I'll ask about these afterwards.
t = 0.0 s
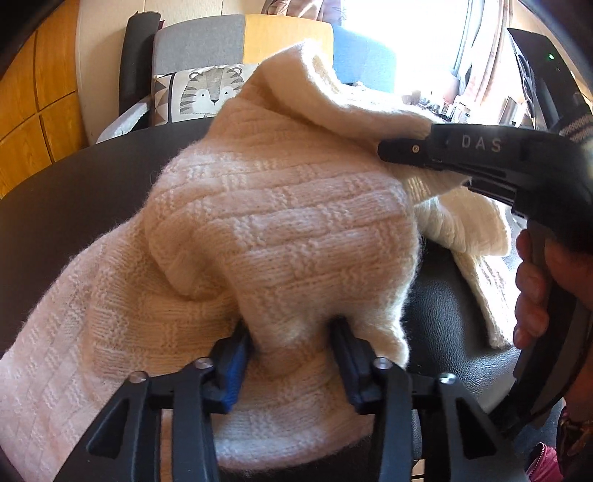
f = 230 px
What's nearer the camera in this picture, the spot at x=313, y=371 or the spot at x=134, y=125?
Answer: spot at x=313, y=371
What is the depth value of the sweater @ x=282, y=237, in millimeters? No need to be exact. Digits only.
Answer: 82
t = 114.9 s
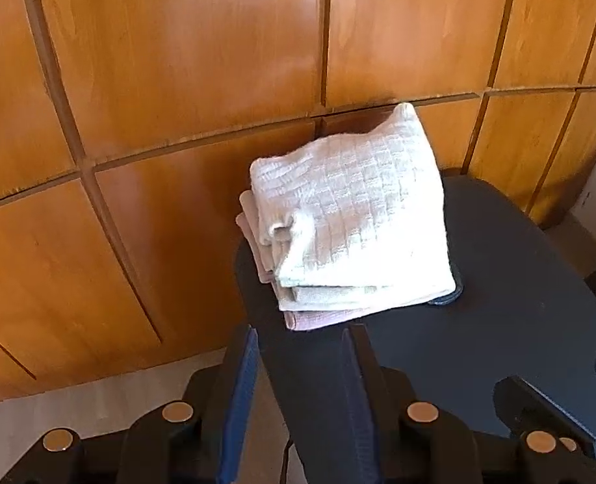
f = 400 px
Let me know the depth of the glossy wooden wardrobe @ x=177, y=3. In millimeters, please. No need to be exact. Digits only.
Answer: 419
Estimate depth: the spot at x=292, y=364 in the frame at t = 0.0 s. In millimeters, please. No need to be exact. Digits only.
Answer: 94
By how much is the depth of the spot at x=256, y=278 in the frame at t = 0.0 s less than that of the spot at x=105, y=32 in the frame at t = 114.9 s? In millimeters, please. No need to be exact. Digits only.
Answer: 330
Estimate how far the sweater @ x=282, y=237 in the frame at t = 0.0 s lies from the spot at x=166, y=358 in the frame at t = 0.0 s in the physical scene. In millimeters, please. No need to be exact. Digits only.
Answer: 91
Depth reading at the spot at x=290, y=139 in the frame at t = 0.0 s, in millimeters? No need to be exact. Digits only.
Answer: 109
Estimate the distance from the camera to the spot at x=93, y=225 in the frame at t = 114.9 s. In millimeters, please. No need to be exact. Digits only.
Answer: 619
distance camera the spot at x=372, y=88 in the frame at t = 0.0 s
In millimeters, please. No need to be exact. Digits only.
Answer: 864
